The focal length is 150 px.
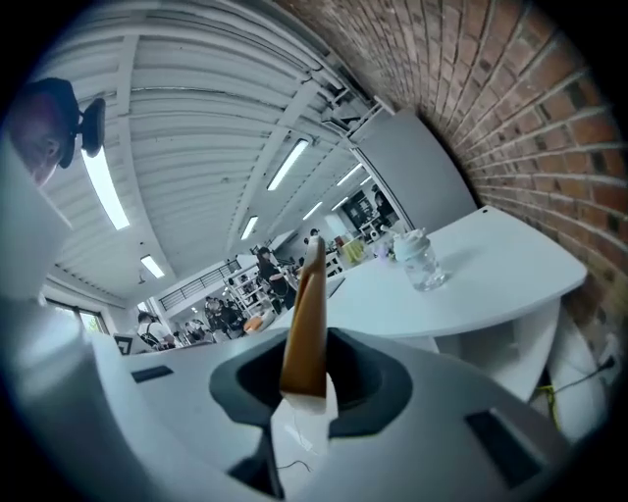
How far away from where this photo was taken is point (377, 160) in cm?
99.9

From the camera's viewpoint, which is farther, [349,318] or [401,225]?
[401,225]

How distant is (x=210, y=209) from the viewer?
8.808ft

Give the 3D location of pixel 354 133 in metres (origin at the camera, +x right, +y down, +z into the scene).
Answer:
(0.466, -1.425, 1.458)

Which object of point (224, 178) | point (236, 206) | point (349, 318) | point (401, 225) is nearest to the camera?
point (349, 318)

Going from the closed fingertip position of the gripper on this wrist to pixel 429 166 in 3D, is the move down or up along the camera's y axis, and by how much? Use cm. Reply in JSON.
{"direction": "up", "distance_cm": 67.2}

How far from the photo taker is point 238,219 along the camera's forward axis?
356.1cm

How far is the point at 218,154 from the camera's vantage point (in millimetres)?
1727

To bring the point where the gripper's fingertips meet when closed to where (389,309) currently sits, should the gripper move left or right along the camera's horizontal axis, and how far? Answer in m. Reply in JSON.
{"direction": "right", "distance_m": 0.218}

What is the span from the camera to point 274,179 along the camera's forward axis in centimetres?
261.2

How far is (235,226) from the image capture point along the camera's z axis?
3805 millimetres

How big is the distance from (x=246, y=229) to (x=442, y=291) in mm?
4345

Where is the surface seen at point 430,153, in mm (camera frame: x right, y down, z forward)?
(803, -702, 769)

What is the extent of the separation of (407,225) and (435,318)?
1011 mm

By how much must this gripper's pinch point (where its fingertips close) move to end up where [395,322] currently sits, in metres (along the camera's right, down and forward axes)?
(0.206, 0.118, 0.217)

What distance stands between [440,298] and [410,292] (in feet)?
0.338

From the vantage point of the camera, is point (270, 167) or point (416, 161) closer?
point (416, 161)

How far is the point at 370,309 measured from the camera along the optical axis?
0.448 meters

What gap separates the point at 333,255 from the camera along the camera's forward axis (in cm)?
255.8

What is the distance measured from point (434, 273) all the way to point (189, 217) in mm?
3588

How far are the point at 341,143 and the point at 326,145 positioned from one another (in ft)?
1.600

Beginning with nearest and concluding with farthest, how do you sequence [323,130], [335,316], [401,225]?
[335,316]
[401,225]
[323,130]

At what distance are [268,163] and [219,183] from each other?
96.6 centimetres

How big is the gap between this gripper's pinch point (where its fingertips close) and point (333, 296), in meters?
0.694

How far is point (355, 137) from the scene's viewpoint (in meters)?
1.498

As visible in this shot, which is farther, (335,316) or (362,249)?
(362,249)

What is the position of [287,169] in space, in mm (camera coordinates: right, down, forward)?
(-512, -1568, 2520)
